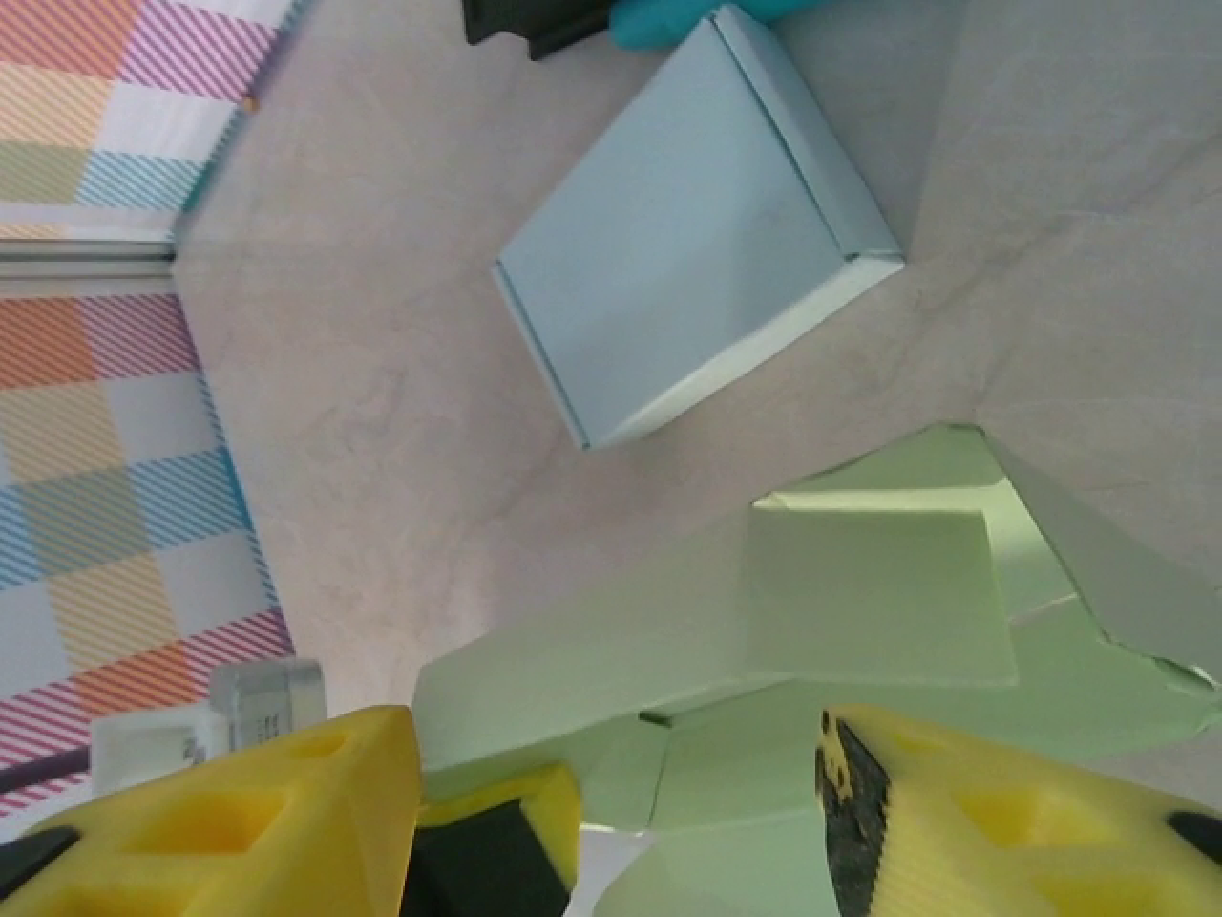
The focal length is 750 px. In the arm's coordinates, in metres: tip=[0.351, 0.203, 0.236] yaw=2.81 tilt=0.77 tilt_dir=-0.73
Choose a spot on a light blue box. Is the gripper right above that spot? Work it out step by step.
Light blue box: pixel (715, 228)
Where the gripper would land: (811, 618)
Gap right in the picture ≈ -0.104 m
Gap up in the picture ≈ 0.085 m
Picture right, in the arm's axes = (cos(yaw), sin(yaw)) = (cos(2.81), sin(2.81)) = (-0.946, 0.326)
Picture up, in the arm's axes = (-sin(yaw), cos(yaw)) = (-0.326, -0.946)
Move = gap right × picture right + gap up × picture up = -0.104 × (-0.946, 0.326) + 0.085 × (-0.326, -0.946) = (0.071, -0.114) m
Target = tip + move = (0.351, 0.203) + (0.071, -0.114) = (0.422, 0.089) m
Distance to move = √(0.071² + (-0.114)²) = 0.134 m
Lined up (within 0.02 m)? 0.134 ≥ 0.02, so no
